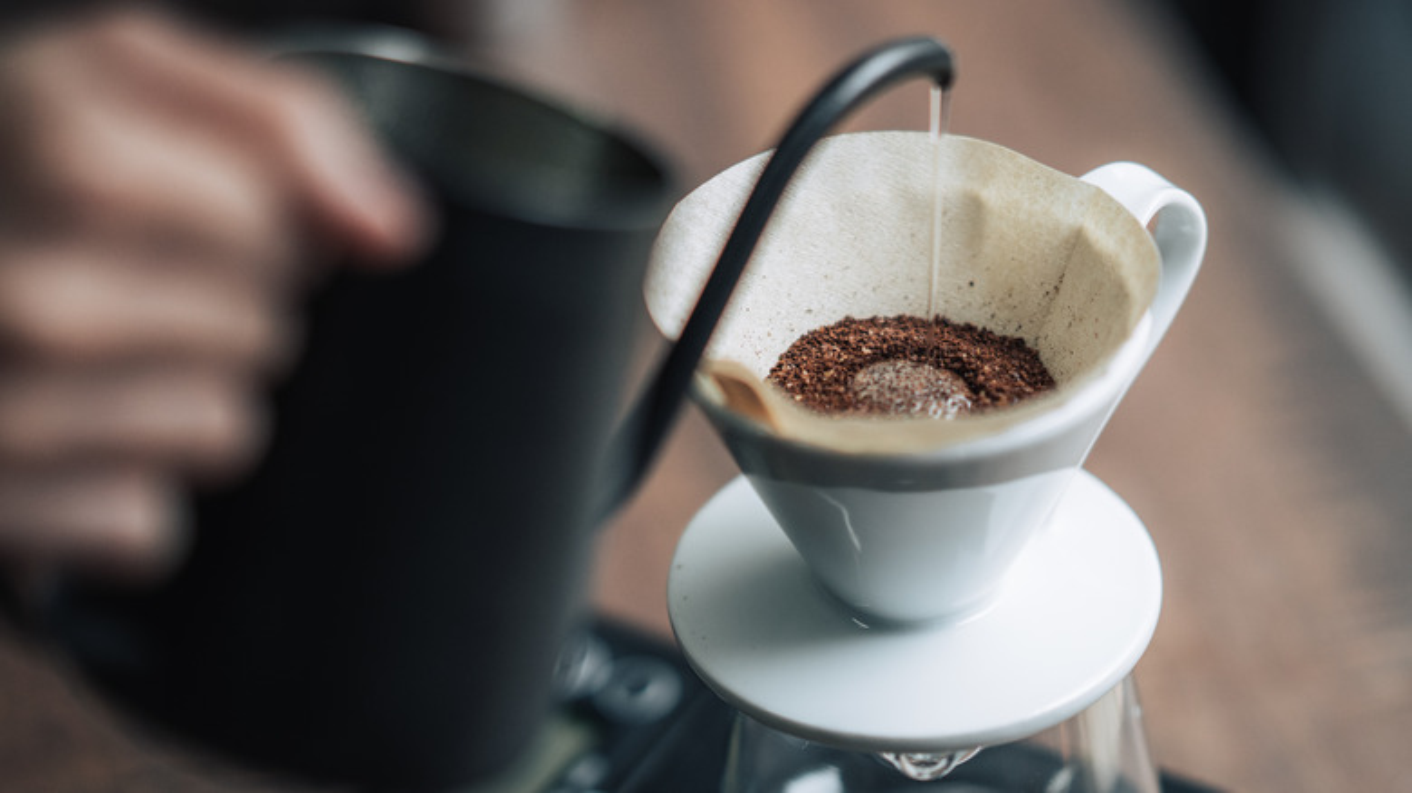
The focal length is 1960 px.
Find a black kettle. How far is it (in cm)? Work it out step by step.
Position in the image: (437, 451)
Edges: (234, 755), (915, 38)
Size in the image = sqrt((915 - 234)^2 + (755 - 38)^2) = 989 px
Physical size ≈ 19.8 cm
Distance = focal length * physical size / size in the image = 1960 * 19.8 / 989 = 39.2 cm
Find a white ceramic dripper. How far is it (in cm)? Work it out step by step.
Position in the image: (998, 279)
Edges: (770, 507), (1139, 165)
Size in the image = sqrt((1139 - 770)^2 + (507 - 165)^2) = 503 px
Physical size ≈ 10.9 cm
Distance = focal length * physical size / size in the image = 1960 * 10.9 / 503 = 42.5 cm
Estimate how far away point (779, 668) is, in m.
0.442
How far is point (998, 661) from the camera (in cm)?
43.4
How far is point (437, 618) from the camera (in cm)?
40.1
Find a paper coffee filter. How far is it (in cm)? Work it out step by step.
Position in the image: (887, 267)
Edges: (648, 270), (1159, 263)
Size in the image = sqrt((1159 - 648)^2 + (270 - 263)^2) = 511 px
Physical size ≈ 11.4 cm
Distance = focal length * physical size / size in the image = 1960 * 11.4 / 511 = 43.7 cm
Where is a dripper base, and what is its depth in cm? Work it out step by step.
Position in the image: (915, 665)
Edges: (679, 636), (1154, 625)
Size in the image = sqrt((1154 - 679)^2 + (636 - 625)^2) = 475 px
Physical size ≈ 10.8 cm
Distance = focal length * physical size / size in the image = 1960 * 10.8 / 475 = 44.6 cm
